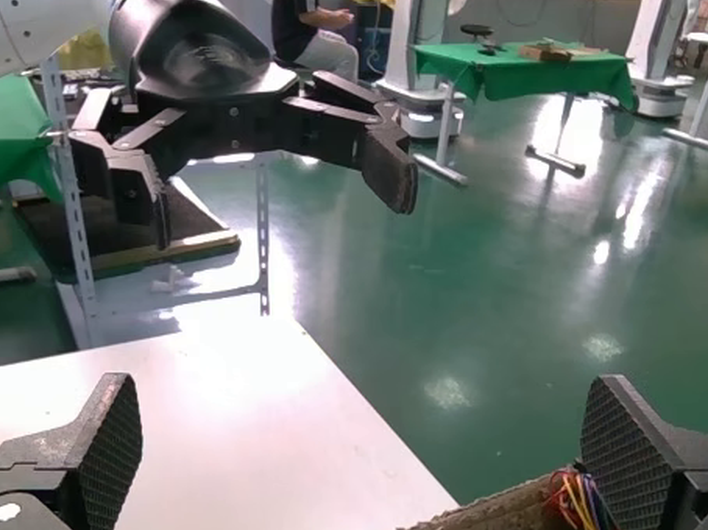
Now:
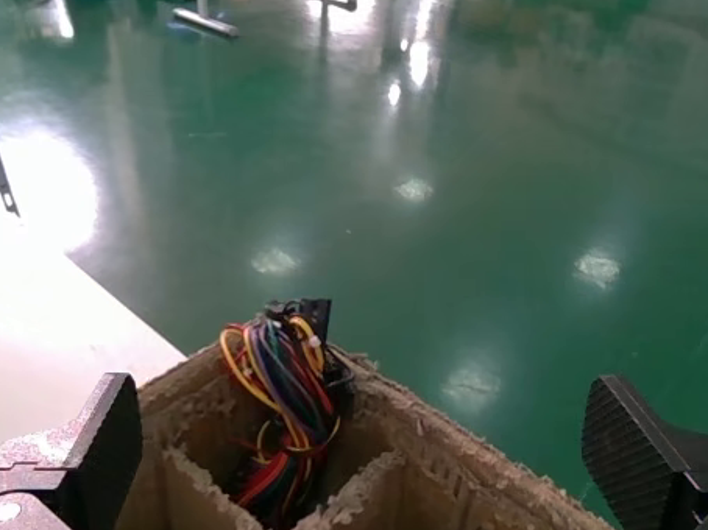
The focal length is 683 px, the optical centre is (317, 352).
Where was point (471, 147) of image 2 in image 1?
[681, 323]
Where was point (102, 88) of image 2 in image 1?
[328, 212]
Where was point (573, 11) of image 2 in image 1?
out of view
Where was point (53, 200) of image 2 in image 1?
[283, 301]
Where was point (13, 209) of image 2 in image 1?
[265, 309]
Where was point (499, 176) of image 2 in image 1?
[707, 357]
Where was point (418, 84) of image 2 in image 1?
[627, 252]
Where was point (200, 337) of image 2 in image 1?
hidden
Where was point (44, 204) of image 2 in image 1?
[275, 304]
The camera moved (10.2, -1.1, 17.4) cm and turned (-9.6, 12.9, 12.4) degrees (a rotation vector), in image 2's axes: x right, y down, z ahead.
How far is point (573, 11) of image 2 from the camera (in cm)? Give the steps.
Same point in image 1: out of view, so can't triangulate
Estimated depth ≈ 395.1 cm
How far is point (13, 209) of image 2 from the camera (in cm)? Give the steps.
Same point in image 1: (265, 309)
Lens distortion: small
Without the rotation = (265, 309) rotated by (9.6, -12.9, -12.4) degrees = (81, 218)
Parallax in x = 81 - 13 = 68 px
Pixels from centre = 81 - 317 = -236 px
Depth = (focal length · move right - pixels from centre · move ahead) / parallax = (683 · 10.2 - (-236) · 17.4) / 68 = (6966.6 - (-4106.4)) / 68 = 11073 / 68 = 162.8 cm
